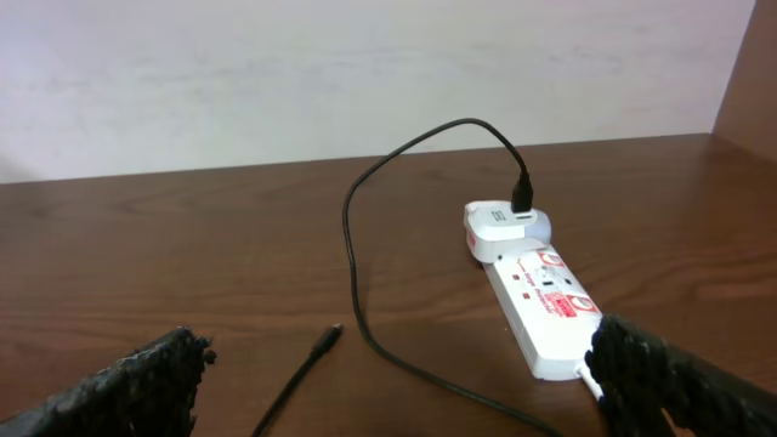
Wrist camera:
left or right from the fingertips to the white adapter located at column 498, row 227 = Right.
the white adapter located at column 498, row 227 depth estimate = 33.7 cm.
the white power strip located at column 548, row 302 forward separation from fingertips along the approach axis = 17.3 cm.
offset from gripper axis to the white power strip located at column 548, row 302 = 12.3 cm to the right; 11.2 cm down.
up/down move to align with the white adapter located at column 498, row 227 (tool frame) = 7.7 cm down.
